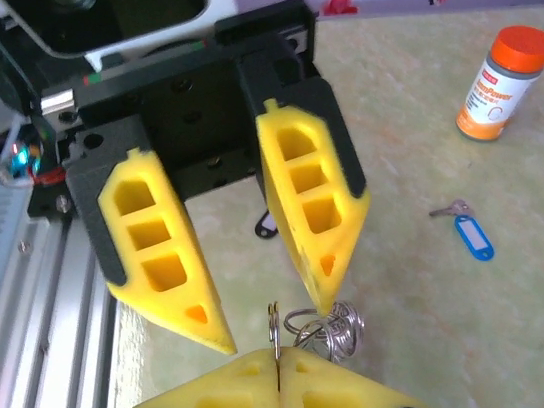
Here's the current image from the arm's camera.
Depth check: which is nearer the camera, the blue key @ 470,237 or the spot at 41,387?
spot at 41,387
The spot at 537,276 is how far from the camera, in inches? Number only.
13.3
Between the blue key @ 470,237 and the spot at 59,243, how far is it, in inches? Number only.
14.9
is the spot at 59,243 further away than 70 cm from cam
No
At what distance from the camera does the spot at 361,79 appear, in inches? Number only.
19.9
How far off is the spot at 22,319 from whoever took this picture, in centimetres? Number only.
30.9
